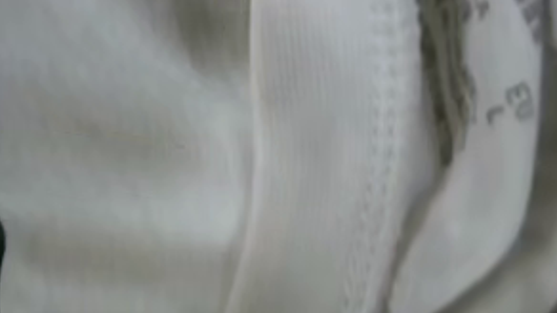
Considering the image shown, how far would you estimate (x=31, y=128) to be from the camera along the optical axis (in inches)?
4.41

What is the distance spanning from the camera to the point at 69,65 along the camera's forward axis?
0.356 ft

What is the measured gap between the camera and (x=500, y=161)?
3.43 inches

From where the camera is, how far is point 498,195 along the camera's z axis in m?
0.087

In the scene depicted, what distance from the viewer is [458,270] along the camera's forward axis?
87mm

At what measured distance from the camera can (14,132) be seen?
11.3 cm

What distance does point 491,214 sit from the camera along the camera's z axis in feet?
0.285
